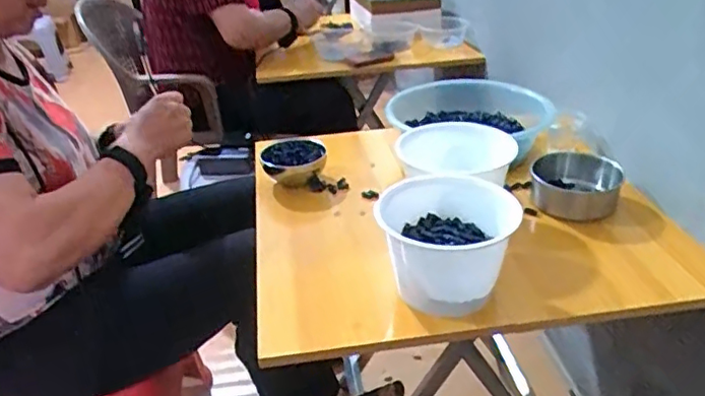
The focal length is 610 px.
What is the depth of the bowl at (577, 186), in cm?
93.3
